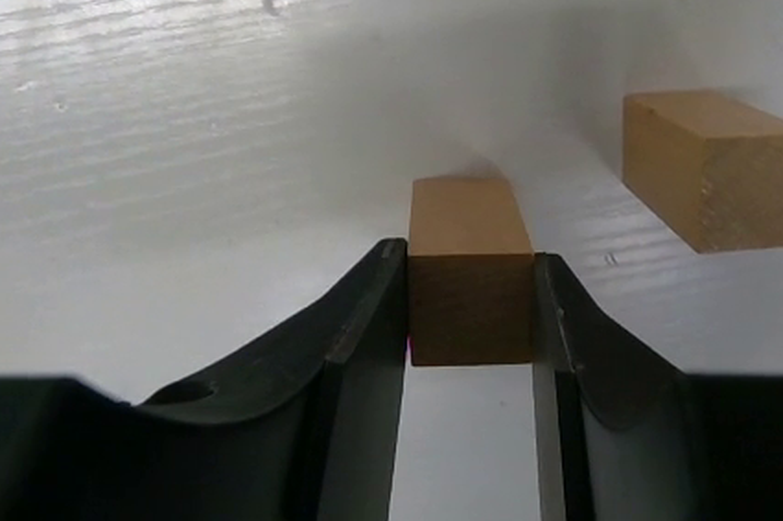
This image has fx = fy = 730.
Operator: If the tan cube at x=717, y=166 were slid straight up to the top edge of the photo, would it still be in the left half?
Robot: no
Operator: Relative to the tan cube at x=717, y=166, is the camera's pointing error a rightward one?
Robot: no
